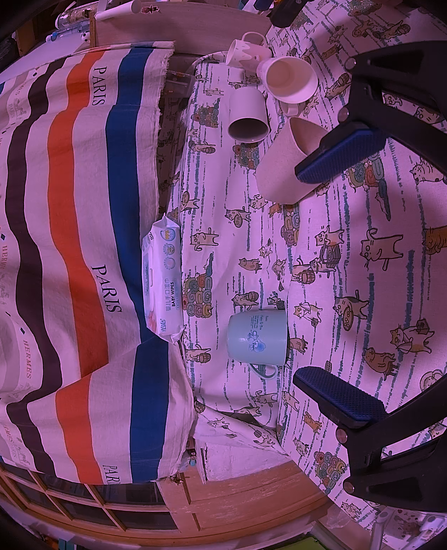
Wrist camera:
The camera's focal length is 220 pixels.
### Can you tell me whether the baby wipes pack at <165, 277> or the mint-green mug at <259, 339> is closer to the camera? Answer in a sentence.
Comparing how far the baby wipes pack at <165, 277> and the mint-green mug at <259, 339> are from the camera, the nearer is the mint-green mug.

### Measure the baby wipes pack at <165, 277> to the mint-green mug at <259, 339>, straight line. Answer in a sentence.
The direct distance between the baby wipes pack at <165, 277> and the mint-green mug at <259, 339> works out to 7.0 inches.

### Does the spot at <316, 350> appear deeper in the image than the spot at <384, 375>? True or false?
true

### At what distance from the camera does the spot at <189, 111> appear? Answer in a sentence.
The depth of the spot at <189, 111> is 15.8 inches.

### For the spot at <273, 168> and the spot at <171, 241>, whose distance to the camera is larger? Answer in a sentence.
Of the spot at <273, 168> and the spot at <171, 241>, the camera is farther from the spot at <171, 241>.

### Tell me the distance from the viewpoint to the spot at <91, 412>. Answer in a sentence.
Judging by eye, the spot at <91, 412> is 10.5 inches from the camera.

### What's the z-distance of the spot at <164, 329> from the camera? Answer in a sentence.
In camera coordinates, the spot at <164, 329> has a depth of 13.5 inches.

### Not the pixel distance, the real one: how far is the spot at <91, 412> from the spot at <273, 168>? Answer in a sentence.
The distance separating the spot at <91, 412> and the spot at <273, 168> is roughly 18.1 inches.

